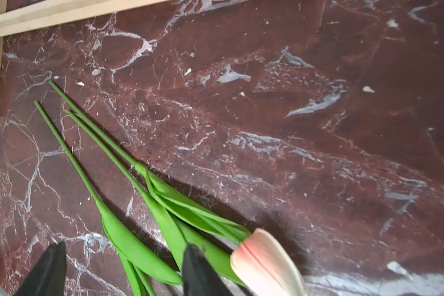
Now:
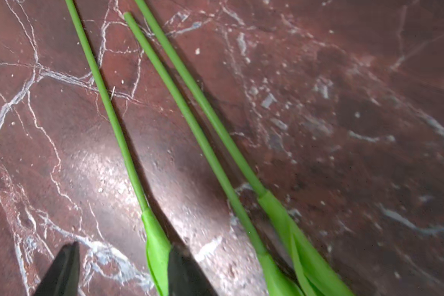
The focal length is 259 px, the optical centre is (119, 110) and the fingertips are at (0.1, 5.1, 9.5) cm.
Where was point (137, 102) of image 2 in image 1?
[83, 149]
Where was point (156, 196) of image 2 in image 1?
[103, 192]
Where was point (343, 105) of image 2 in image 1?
[150, 110]
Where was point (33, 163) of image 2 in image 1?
[48, 207]
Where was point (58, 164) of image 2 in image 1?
[59, 201]
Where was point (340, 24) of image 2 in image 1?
[137, 79]
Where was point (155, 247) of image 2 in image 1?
[104, 216]
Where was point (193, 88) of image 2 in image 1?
[99, 131]
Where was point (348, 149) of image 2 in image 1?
[158, 128]
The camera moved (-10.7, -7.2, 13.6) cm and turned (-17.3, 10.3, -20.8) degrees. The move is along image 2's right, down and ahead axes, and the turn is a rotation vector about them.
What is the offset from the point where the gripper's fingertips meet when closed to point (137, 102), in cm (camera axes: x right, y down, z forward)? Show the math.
Match in image 1: (83, 149)
Lens distortion: small
Corrected for the turn = (83, 149) rotated by (17.3, -10.3, 20.8) degrees = (36, 47)
Parallax in x = 36 - 137 = -101 px
Pixels from centre = 36 - 119 = -83 px
Depth = (focal length · move right - pixels from centre · move ahead) / parallax = (259 · (-10.7) - (-83) · 13.6) / (-101) = (-2771.3 - (-1128.8)) / (-101) = -1642.5 / (-101) = 16.3 cm
Right of the camera = (x - centre x) · depth / focal length = (137 - 119) · 16.3 / 259 = 1.1 cm
Down from the camera = (y - centre y) · depth / focal length = (102 - 110) · 16.3 / 259 = -0.5 cm
Offset = (right, down, depth) - fingertips = (1.1, -0.5, 16.3) - (0.1, 5.1, 9.5) = (1.0, -5.6, 6.8) cm
Between the fingers? no
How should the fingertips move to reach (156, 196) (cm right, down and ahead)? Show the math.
Match in image 1: (103, 192)
Lens distortion: small
Corrected for the turn = (103, 192) rotated by (17.3, -10.3, 20.8) degrees = (43, 95)
Parallax in x = 43 - 156 = -113 px
Pixels from centre = 43 - 119 = -76 px
Depth = (focal length · move right - pixels from centre · move ahead) / parallax = (259 · (-10.7) - (-76) · 13.6) / (-113) = (-2771.3 - (-1033.6)) / (-113) = -1737.7 / (-113) = 15.4 cm
Right of the camera ≈ 2.2 cm
Down from the camera ≈ 4.8 cm
Offset = (right, down, depth) - fingertips = (2.2, 4.8, 15.4) - (0.1, 5.1, 9.5) = (2.1, -0.3, 5.9) cm
Between the fingers? no
